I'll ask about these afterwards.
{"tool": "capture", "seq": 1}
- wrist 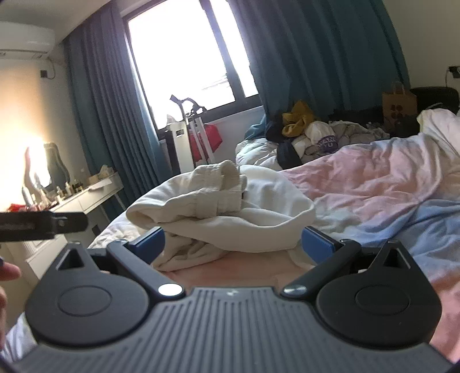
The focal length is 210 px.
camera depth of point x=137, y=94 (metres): 1.57
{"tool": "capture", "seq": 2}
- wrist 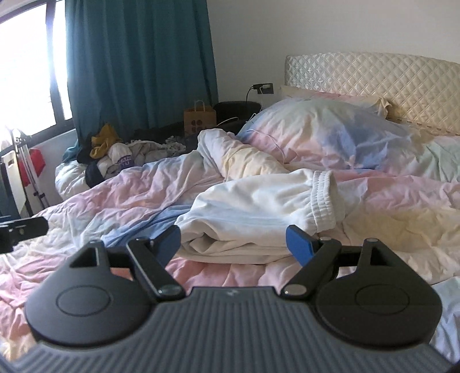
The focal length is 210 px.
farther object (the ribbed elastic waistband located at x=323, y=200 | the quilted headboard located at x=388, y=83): quilted headboard
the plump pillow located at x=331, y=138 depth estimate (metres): 0.66
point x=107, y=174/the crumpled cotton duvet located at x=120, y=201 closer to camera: crumpled cotton duvet located at x=120, y=201
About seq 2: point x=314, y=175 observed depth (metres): 0.42
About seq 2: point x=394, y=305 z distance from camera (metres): 0.04
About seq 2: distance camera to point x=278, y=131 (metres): 0.78
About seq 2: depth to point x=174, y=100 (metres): 1.79
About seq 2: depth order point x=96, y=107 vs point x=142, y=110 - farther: point x=142, y=110
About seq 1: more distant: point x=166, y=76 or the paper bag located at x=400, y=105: point x=166, y=76
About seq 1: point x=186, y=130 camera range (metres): 1.27
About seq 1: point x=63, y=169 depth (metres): 1.41
